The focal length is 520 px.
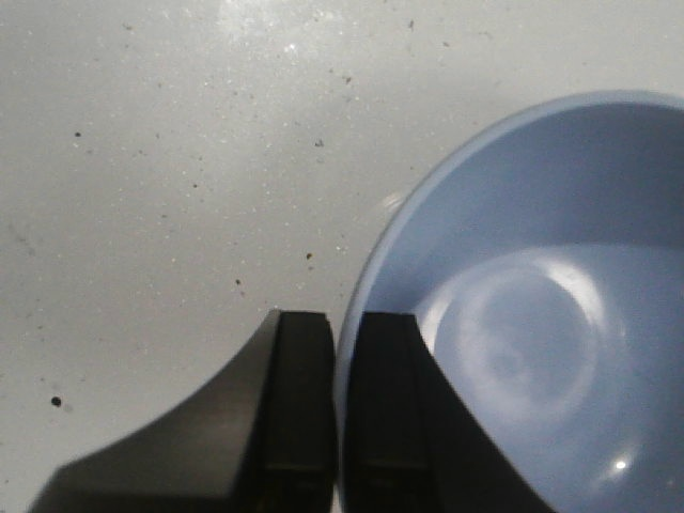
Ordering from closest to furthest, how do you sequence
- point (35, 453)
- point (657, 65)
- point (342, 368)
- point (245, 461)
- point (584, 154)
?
point (245, 461), point (342, 368), point (584, 154), point (35, 453), point (657, 65)

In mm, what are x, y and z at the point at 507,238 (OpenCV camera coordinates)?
(50, 2, 162)

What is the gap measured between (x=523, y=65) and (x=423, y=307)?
0.293 feet

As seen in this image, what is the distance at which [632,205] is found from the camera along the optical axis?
15.3 centimetres

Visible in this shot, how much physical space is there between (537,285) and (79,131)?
15.5 cm

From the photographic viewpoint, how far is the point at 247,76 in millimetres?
173

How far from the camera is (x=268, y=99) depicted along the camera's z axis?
0.173 meters

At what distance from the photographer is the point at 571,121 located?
4.97 inches

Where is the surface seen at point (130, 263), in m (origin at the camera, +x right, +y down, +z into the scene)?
(-0.067, 0.010, 0.168)

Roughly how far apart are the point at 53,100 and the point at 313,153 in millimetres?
84

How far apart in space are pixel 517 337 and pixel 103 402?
5.24 inches

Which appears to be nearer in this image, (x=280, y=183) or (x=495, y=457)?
(x=495, y=457)

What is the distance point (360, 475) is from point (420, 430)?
0.012 meters

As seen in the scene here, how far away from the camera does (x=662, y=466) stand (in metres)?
0.162

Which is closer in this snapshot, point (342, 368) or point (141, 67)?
point (342, 368)

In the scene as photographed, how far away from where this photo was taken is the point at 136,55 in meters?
0.171

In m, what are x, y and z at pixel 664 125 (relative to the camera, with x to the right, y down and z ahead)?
(0.078, -0.026, 0.128)

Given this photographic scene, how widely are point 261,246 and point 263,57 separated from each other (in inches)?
2.46

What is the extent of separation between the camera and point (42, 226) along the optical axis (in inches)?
6.54

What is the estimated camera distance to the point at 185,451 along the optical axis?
6.6 centimetres

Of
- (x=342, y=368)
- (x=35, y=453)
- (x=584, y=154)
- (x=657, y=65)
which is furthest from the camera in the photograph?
(x=657, y=65)

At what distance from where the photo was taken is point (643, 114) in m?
0.126

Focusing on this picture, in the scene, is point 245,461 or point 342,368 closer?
point 245,461
